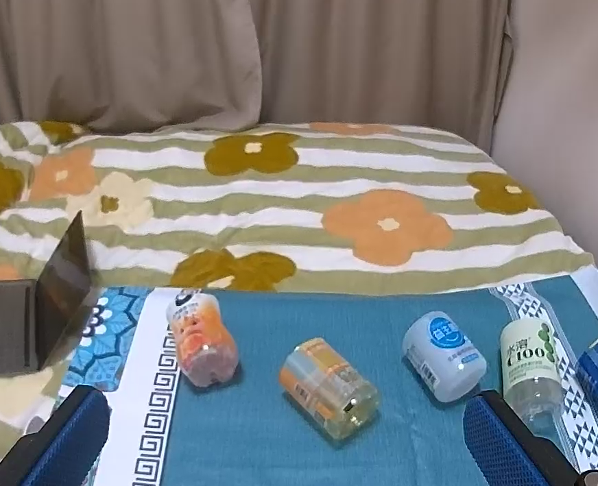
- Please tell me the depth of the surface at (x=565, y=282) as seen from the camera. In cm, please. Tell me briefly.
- From the viewpoint of this photo, the surface at (x=565, y=282) is 53.5 centimetres away.
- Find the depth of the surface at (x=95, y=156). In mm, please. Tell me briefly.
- Seen from the camera, the surface at (x=95, y=156) lies at a depth of 1157 millimetres.
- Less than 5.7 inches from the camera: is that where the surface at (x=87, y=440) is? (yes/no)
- yes
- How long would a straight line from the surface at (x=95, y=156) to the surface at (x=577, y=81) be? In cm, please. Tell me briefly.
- A string stretched from the surface at (x=95, y=156) to the surface at (x=577, y=81) would measure 144.8 centimetres.
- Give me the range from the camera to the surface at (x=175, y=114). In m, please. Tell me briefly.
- Looking through the camera, the surface at (x=175, y=114) is about 1.397 metres away.
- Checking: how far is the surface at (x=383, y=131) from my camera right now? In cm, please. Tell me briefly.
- From the viewpoint of this photo, the surface at (x=383, y=131) is 136.3 centimetres away.
